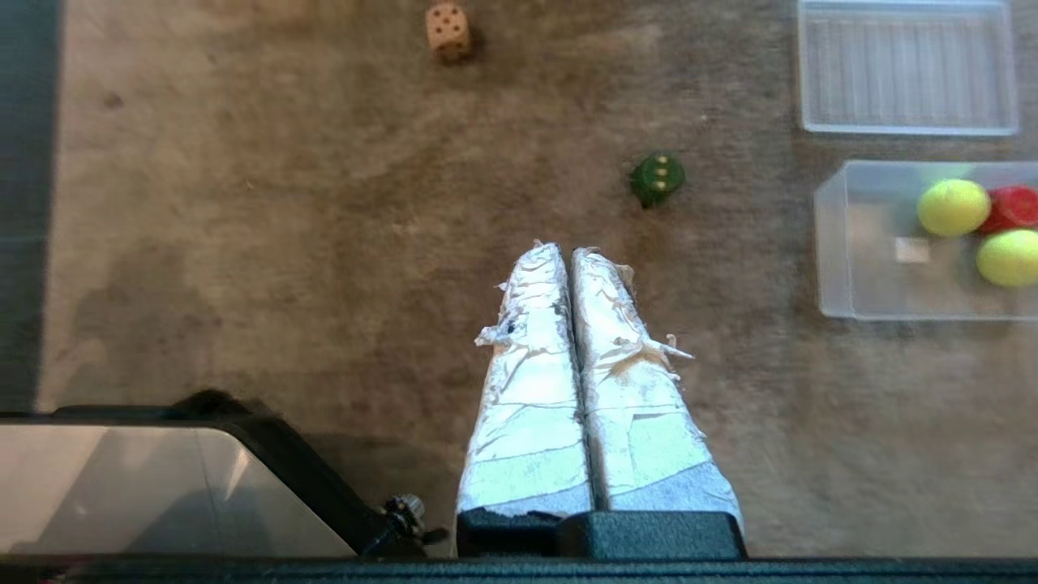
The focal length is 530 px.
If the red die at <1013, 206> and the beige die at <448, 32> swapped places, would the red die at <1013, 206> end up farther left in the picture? Yes
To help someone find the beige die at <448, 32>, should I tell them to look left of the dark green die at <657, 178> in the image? Yes
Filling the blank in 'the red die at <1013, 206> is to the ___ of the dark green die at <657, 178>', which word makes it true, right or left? Right
